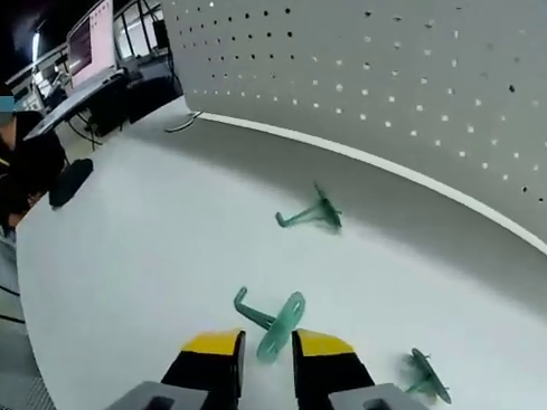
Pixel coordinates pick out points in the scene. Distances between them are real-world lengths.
Distance from pixel x=119, y=337 to pixel x=125, y=277? Reply in plain English.
=> The distance of pixel x=125, y=277 from pixel x=119, y=337 is about 5.3 cm.
Which one is closer up, pixel x=102, y=175 or pixel x=119, y=337? Reply in plain English.
=> Looking at pixel x=102, y=175 and pixel x=119, y=337, what sits nearer the lens is pixel x=119, y=337.
Let me know the depth of pixel x=314, y=43. Reply in plain English.
=> Along the camera's viewing axis, pixel x=314, y=43 is 18.2 cm out.
Please tell me the depth of pixel x=296, y=68 as seen from the camera. Reply in plain English.
=> Pixel x=296, y=68 is at a depth of 21.3 cm.
what is distance of pixel x=125, y=277 to the camera
Reply in plain English.
=> Relative to the camera, pixel x=125, y=277 sits at a depth of 16.1 cm.
depth from camera for pixel x=415, y=201
Reply in plain English.
=> Looking through the camera, pixel x=415, y=201 is about 19.0 cm away.
